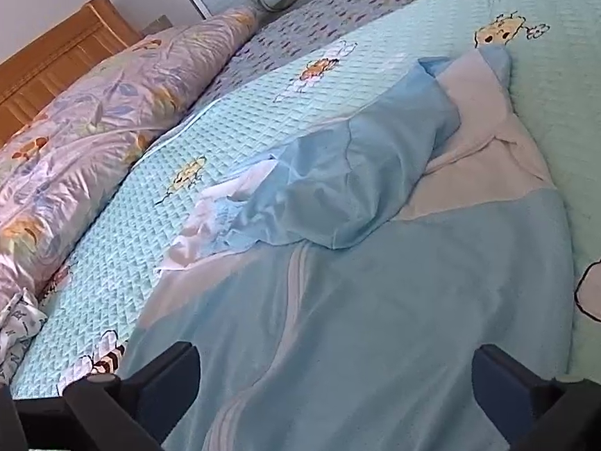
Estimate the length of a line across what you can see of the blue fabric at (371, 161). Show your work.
Real span ≈ 29.1 cm
Endpoints: (222, 251), (456, 111)
Span in the image = √((456 - 222)² + (251 - 111)²) = 273 px
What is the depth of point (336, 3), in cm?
140.8
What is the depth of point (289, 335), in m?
0.372
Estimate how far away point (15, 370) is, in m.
0.693
